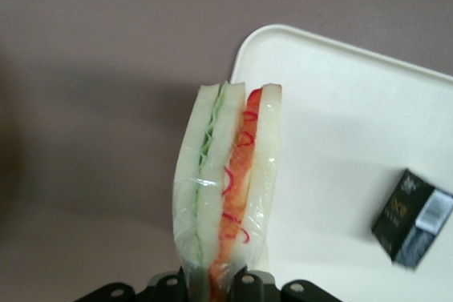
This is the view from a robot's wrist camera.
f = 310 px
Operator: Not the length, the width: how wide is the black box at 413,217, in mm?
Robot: I'd estimate 52 mm.
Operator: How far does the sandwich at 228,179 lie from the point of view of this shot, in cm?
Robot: About 13.6 cm.
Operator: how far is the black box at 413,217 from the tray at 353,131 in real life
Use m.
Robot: Best guess: 0.089 m.
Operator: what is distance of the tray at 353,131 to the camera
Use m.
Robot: It's about 0.291 m away.
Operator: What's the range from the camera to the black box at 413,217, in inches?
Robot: 10.0 in, roughly.
